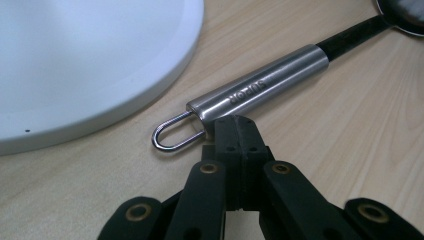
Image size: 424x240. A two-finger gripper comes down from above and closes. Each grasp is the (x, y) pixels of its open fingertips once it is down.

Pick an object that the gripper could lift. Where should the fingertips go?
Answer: [[228, 69], [272, 125]]

